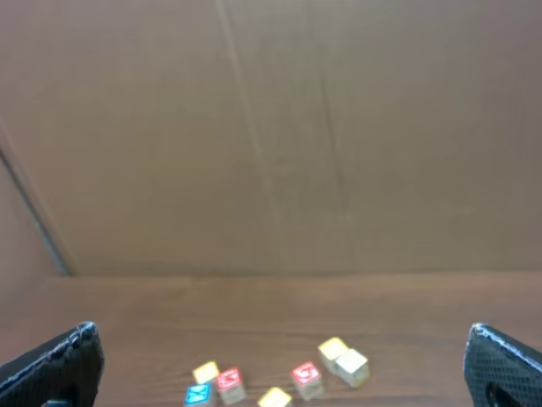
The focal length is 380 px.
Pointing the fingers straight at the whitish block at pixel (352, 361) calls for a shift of 0.091 m to the right and 0.317 m down.
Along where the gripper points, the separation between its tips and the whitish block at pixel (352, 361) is 0.292 m.
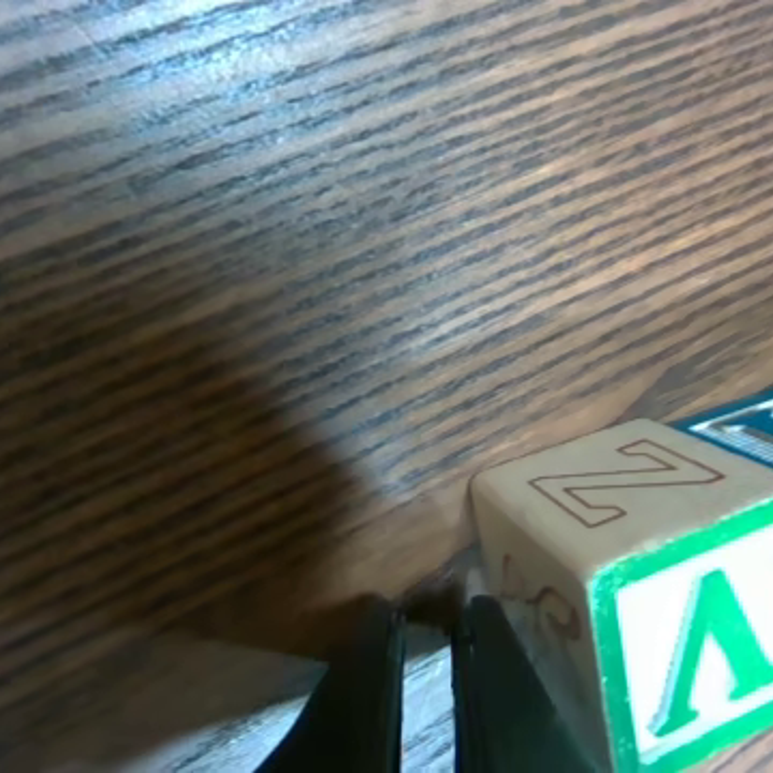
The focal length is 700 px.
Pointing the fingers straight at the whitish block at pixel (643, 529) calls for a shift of 0.025 m to the right and 0.026 m up.
